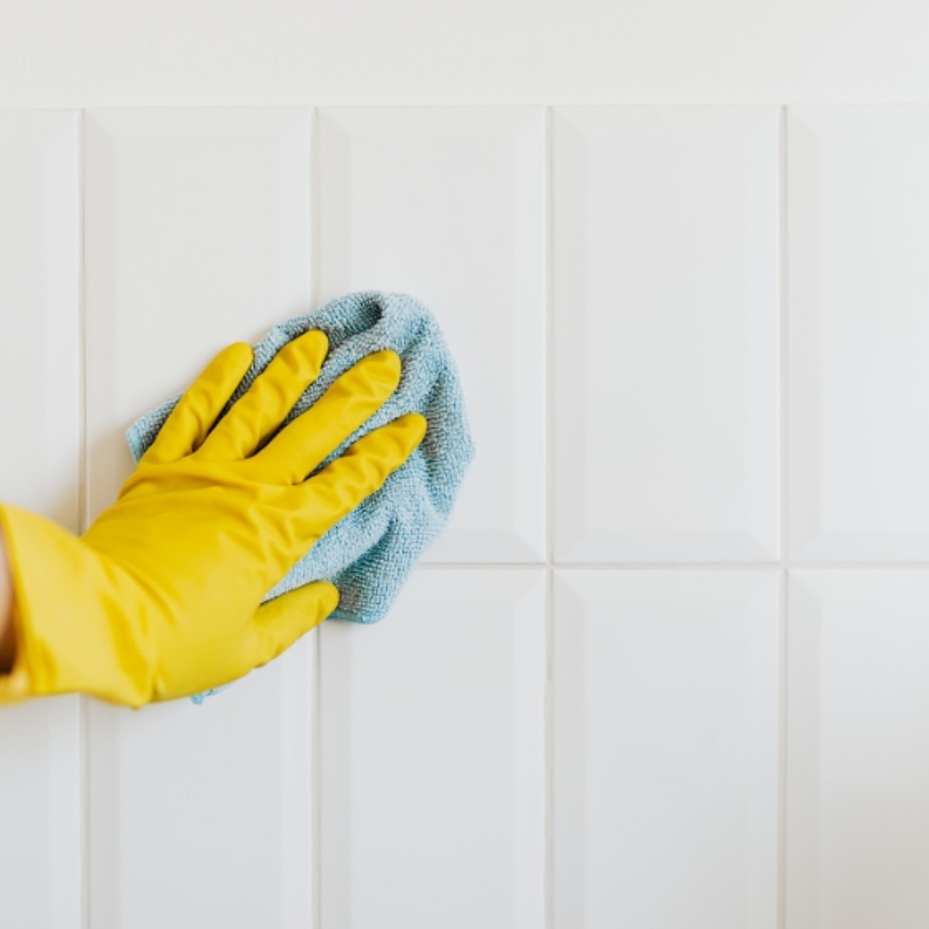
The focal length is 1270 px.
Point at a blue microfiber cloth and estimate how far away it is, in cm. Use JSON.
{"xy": [411, 489], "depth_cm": 53.9}
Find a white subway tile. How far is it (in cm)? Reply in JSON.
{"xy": [666, 335], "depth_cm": 56.2}
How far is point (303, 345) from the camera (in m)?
0.541
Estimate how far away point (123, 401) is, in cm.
55.9
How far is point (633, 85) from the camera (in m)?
0.561
